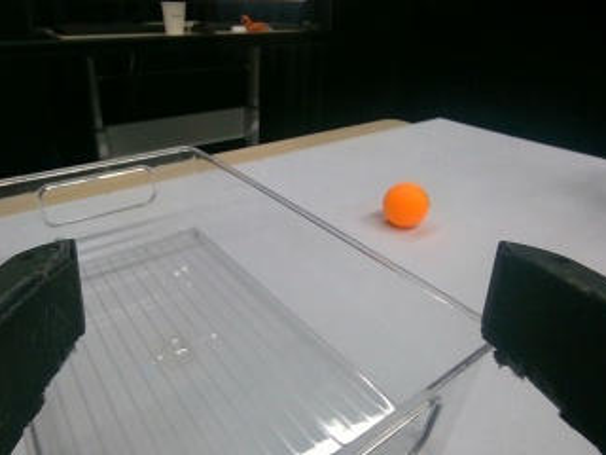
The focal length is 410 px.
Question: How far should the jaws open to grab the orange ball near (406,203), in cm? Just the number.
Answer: 3.9

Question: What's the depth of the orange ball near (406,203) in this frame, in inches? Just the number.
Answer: 14.5

